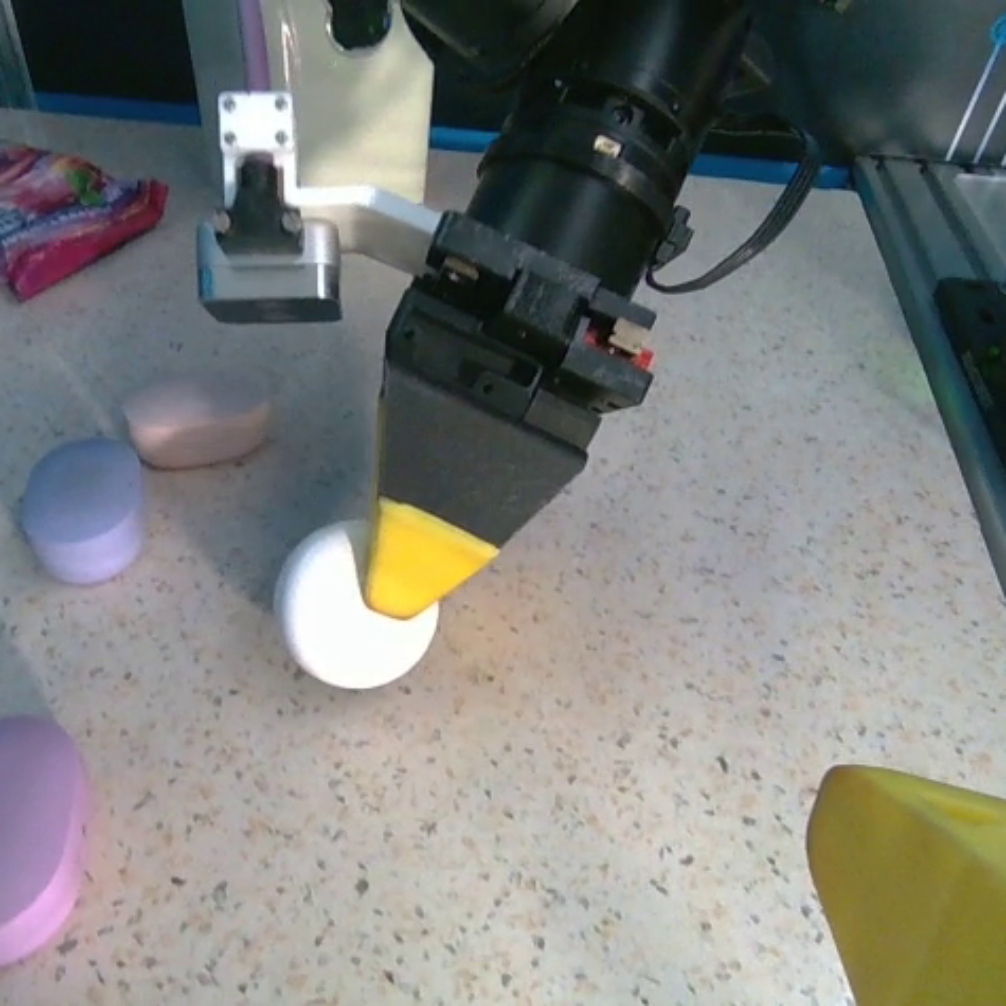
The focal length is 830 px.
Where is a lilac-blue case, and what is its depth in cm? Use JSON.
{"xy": [87, 509], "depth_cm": 28.5}
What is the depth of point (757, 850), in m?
0.220
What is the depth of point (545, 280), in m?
0.198
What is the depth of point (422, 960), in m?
0.200
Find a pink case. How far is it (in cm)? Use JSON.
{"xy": [195, 426], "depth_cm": 32.4}
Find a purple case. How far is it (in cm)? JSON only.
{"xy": [20, 837], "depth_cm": 19.7}
